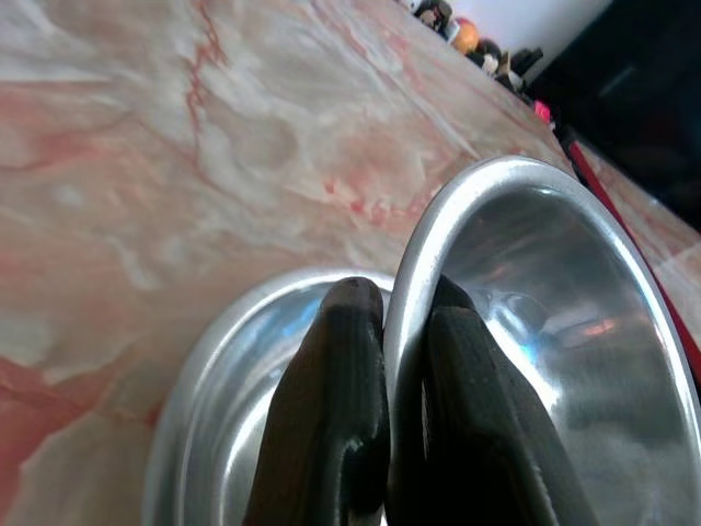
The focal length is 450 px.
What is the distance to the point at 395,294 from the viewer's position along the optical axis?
80 mm

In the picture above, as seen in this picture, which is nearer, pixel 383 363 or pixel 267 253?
pixel 383 363

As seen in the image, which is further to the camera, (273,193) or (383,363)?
(273,193)

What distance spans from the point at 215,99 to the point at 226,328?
0.19 meters

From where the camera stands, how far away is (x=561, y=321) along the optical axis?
0.493ft

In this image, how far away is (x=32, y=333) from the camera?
14.9 cm

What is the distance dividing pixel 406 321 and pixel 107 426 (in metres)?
0.12

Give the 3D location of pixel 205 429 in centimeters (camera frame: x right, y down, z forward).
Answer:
(-4.3, 4.9, 13.1)

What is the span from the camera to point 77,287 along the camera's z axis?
0.17 meters

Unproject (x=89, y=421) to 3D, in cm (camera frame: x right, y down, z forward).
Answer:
(-8.5, 5.1, 14.2)

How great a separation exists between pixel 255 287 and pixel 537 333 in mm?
103

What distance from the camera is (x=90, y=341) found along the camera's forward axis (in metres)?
0.16

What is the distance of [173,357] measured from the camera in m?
0.17

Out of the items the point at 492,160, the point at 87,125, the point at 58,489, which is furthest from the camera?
the point at 87,125

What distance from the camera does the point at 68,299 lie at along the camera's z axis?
0.530ft

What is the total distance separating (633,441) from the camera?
14.0cm

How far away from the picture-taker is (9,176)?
0.18 metres

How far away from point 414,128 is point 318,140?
156 millimetres

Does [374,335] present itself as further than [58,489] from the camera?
No

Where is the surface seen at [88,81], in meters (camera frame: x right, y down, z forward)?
(-0.139, -0.095, 0.232)

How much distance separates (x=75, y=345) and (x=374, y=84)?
0.39m

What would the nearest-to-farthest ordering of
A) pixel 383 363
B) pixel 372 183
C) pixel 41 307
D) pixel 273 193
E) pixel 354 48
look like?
pixel 383 363 < pixel 41 307 < pixel 273 193 < pixel 372 183 < pixel 354 48

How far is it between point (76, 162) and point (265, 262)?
96 mm
